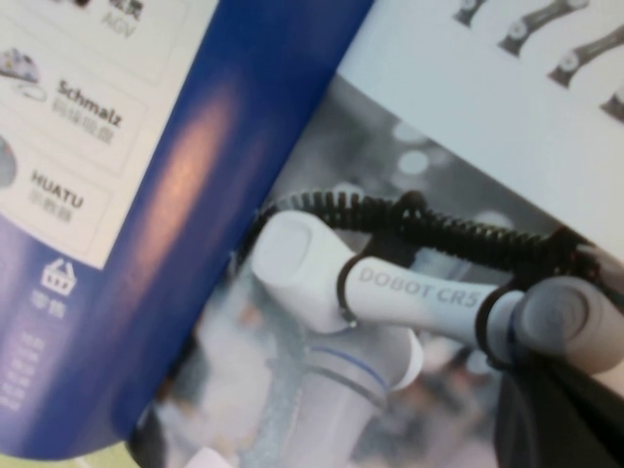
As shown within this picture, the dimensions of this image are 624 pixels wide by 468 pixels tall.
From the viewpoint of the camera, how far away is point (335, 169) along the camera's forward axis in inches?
4.44

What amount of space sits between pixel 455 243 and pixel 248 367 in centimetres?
5.6

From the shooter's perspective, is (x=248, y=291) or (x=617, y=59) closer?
(x=617, y=59)

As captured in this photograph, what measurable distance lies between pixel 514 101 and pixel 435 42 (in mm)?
17

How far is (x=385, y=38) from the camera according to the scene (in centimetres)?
10.2

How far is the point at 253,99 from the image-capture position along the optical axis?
10.4 cm

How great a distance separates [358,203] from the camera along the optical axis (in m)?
0.112

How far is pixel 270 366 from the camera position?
5.14 inches

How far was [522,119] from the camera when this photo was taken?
9.7 centimetres

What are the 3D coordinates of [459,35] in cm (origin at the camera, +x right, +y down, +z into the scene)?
(2.5, -3.5, 9.8)

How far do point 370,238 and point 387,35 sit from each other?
0.037 meters

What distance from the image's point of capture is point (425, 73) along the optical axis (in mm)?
101

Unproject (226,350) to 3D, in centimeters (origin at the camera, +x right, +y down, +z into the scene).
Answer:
(-1.8, 2.3, 13.4)

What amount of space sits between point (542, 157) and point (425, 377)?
4.9 cm

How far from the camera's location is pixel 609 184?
0.309 ft

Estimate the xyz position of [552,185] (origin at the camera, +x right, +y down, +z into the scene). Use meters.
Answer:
(0.041, -0.011, 0.098)

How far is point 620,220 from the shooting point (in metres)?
0.094

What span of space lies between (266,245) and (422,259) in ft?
0.099
